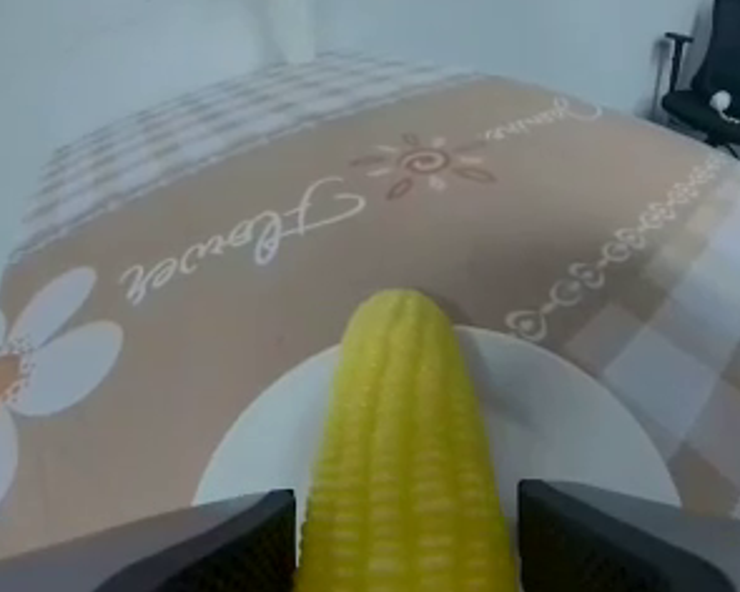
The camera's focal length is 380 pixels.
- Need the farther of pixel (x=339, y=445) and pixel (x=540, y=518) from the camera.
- pixel (x=339, y=445)
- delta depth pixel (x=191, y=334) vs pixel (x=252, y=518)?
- around 12.2 centimeters
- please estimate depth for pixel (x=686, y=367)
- around 13.3 centimeters
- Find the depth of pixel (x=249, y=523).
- around 6.8 centimeters
